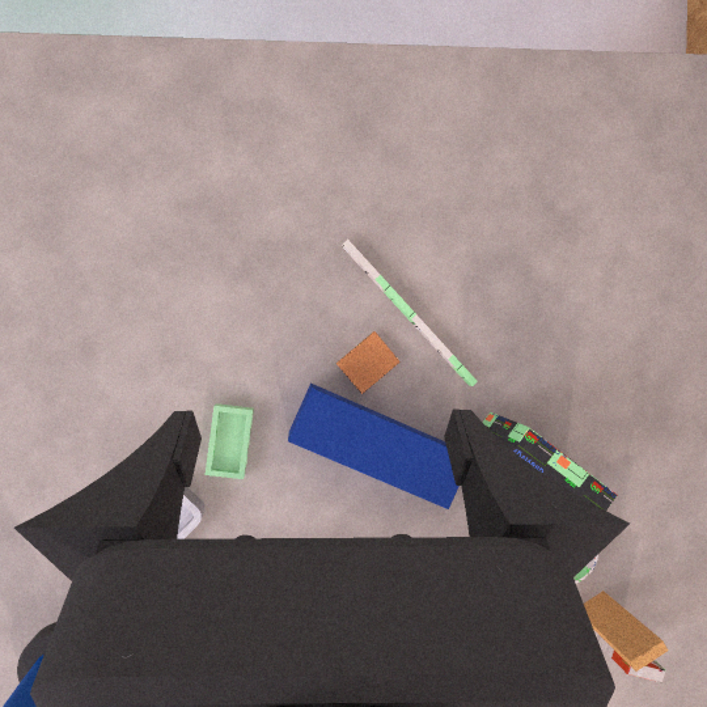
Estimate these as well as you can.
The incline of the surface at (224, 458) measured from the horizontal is 0°.
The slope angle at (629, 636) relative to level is 90°.
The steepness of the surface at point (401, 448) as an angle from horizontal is 0°.
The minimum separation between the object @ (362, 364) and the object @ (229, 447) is 10.8cm.
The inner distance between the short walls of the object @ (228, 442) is 6.7cm.
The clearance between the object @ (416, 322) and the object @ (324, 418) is 7.3cm.
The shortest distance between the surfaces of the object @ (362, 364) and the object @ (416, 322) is 3.9cm.
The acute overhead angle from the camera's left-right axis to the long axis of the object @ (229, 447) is 82°.
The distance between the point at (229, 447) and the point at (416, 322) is 25.6cm.
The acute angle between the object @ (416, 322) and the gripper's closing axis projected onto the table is 47°.
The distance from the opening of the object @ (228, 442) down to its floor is 0.8cm.
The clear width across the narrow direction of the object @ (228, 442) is 3.1cm.
